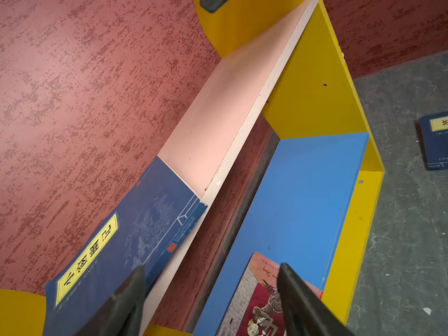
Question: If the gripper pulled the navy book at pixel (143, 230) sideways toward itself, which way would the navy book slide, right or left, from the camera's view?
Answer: right

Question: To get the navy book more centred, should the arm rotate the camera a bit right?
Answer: no

